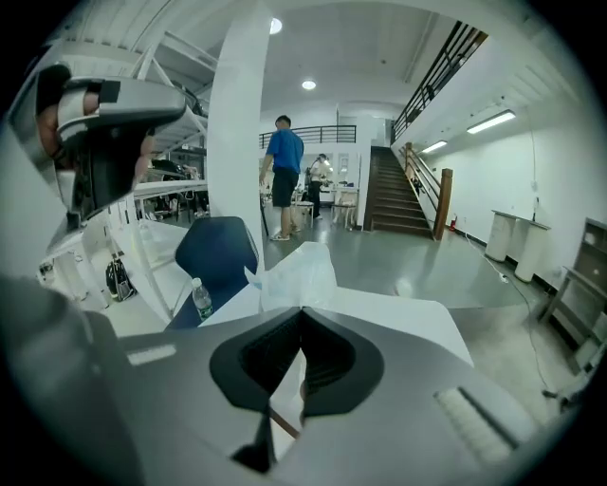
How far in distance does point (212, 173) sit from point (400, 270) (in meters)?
1.772

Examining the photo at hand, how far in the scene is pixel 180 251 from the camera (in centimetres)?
59.9

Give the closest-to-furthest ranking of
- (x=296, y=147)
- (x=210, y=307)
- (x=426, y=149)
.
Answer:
(x=210, y=307), (x=296, y=147), (x=426, y=149)

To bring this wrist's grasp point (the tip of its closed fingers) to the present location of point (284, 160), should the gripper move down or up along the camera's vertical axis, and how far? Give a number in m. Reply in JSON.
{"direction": "up", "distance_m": 0.957}

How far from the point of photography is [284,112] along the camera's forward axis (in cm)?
529.0

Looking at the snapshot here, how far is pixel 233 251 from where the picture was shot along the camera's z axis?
65.9 centimetres

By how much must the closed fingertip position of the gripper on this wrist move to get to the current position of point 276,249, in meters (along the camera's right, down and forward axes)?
(-0.354, 0.081, 1.739)

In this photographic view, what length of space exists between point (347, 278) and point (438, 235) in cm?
210.4

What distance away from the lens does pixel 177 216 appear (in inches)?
138.24

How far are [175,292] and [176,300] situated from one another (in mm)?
56

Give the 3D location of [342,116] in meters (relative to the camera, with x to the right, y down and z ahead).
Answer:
(1.611, -5.119, 4.827)

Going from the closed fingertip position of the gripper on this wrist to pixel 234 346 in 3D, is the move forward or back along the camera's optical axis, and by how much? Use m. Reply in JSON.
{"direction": "back", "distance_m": 0.049}

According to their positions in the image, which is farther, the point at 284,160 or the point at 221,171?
the point at 284,160

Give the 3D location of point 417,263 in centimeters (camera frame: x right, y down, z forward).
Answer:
(130.1, 28.1, 138.7)

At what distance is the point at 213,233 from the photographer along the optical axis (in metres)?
0.656

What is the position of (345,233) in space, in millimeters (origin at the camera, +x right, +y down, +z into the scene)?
(676, -80, 2292)

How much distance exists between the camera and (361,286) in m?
1.140

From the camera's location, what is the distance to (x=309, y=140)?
18.282ft

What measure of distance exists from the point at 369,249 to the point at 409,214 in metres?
1.568

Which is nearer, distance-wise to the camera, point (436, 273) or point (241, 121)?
point (241, 121)

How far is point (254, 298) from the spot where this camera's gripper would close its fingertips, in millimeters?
317

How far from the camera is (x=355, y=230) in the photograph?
7.911 ft

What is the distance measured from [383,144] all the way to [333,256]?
18.542 ft

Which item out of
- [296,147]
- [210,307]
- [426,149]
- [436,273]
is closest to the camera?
[210,307]

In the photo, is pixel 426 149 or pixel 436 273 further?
pixel 426 149

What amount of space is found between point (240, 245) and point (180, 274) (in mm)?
543

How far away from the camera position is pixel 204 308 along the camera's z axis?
438mm
